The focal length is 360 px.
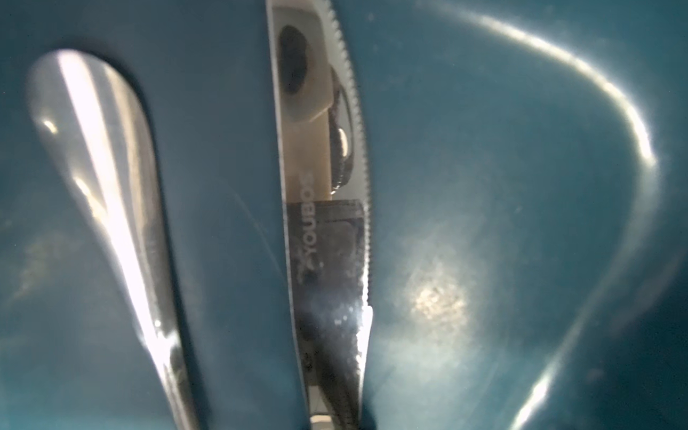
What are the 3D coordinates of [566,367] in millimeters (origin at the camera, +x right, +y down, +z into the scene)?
(53, 35, 86)

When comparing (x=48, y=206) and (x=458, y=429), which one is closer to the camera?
(x=48, y=206)

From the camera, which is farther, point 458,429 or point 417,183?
point 458,429

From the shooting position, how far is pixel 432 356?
0.082 meters

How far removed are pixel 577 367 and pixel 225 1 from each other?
101mm

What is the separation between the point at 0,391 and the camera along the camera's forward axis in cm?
7.6

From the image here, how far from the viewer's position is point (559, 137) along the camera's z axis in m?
0.068

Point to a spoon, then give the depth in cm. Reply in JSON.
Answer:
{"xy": [119, 225], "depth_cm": 6.5}

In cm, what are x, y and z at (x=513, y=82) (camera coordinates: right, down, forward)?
(2.8, -2.0, 6.4)

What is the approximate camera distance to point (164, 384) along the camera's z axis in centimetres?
7.7

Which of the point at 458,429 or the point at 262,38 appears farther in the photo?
the point at 458,429

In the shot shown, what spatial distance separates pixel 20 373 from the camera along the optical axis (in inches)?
2.95

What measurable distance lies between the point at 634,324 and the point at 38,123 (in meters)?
0.119

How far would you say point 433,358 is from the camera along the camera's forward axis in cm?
8.2

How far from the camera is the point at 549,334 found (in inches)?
3.27

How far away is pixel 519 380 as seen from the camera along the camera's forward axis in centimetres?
8.7

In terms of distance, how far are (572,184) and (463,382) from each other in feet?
0.158

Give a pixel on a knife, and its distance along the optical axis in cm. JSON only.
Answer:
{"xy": [325, 247], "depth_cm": 6.9}
